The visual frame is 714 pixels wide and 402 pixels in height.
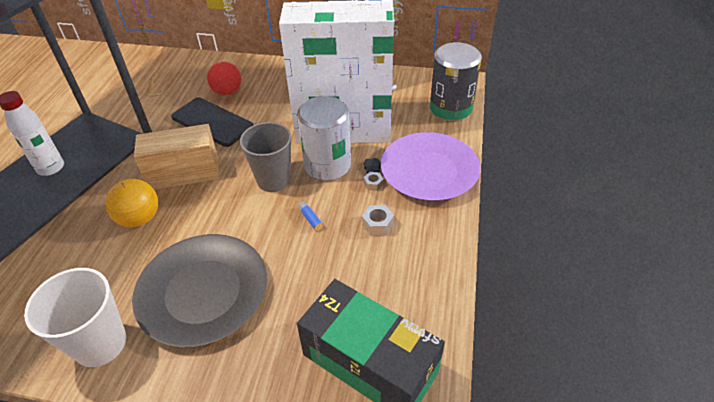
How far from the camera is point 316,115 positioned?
74.9 cm

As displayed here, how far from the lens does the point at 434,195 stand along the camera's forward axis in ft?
2.534

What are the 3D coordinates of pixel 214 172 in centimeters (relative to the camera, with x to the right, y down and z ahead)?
(-21.9, -4.3, 81.4)

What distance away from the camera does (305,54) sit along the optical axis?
29.67 inches

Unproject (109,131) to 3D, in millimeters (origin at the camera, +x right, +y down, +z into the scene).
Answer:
(-424, -118, 901)

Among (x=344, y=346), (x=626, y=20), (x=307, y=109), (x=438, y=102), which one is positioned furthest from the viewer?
(x=626, y=20)

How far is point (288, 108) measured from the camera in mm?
942

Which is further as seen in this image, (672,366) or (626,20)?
(626,20)

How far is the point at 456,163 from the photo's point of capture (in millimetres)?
827

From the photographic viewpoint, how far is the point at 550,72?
208.8 cm

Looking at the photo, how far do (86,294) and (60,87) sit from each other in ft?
1.847

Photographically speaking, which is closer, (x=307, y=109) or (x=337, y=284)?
(x=337, y=284)

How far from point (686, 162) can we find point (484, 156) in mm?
639

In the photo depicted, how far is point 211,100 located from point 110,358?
1.664ft

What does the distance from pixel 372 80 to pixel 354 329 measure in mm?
386

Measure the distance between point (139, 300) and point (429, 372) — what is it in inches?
14.46

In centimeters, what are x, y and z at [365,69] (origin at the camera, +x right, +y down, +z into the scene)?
(1.2, -19.1, 77.1)

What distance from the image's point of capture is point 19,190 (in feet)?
2.652

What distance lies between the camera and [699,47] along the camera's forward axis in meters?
2.181

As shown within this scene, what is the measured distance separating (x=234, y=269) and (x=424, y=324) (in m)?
0.257

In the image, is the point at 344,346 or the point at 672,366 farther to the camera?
the point at 672,366

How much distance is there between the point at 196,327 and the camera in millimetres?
640

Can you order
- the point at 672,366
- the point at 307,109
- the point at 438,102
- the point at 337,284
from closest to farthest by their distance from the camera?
the point at 337,284 < the point at 307,109 < the point at 438,102 < the point at 672,366
